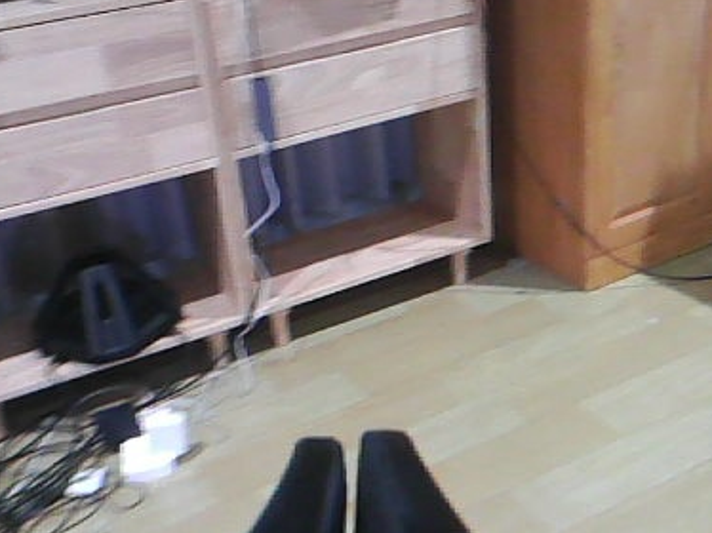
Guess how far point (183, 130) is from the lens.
1.71 m

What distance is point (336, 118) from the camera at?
1.84 m

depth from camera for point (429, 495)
0.10 m

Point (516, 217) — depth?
2.23 m

